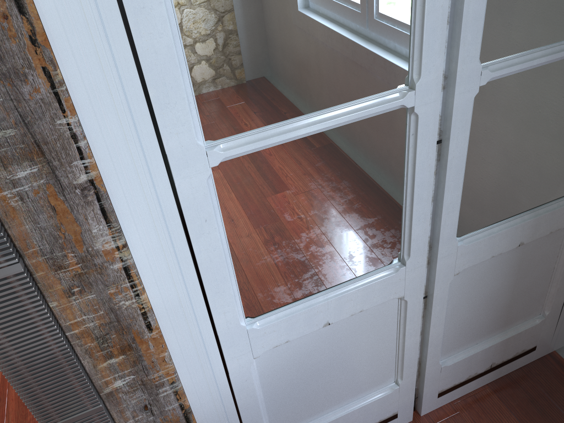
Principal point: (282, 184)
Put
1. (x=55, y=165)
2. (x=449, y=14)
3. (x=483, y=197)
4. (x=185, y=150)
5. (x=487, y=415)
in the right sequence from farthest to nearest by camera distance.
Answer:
(x=487, y=415), (x=483, y=197), (x=449, y=14), (x=185, y=150), (x=55, y=165)

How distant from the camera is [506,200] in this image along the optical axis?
1.20m

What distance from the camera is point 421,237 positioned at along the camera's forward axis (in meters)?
1.12

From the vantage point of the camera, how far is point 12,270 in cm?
75

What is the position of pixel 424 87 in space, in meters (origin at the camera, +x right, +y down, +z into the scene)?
(0.26, -0.18, 0.90)

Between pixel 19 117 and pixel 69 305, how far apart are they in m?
0.35

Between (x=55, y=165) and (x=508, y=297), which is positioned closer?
(x=55, y=165)

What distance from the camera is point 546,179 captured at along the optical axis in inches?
47.9

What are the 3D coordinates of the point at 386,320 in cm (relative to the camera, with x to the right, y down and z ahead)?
(27, 36, 127)

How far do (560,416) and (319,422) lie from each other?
797mm

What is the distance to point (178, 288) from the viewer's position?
922 millimetres

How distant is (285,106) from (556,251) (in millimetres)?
1049

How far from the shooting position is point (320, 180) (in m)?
0.94

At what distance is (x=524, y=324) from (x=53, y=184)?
4.83ft

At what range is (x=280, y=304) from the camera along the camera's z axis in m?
1.07

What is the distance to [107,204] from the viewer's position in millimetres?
767

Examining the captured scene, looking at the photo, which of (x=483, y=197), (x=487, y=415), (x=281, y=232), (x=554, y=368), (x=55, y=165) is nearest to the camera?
(x=55, y=165)

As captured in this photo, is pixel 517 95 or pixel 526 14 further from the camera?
pixel 517 95

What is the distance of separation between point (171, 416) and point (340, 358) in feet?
1.46

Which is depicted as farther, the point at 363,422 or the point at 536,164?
the point at 363,422

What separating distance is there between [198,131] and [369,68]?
1.04ft

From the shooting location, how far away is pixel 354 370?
133cm

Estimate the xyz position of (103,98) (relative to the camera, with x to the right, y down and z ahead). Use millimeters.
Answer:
(-252, -122, 690)
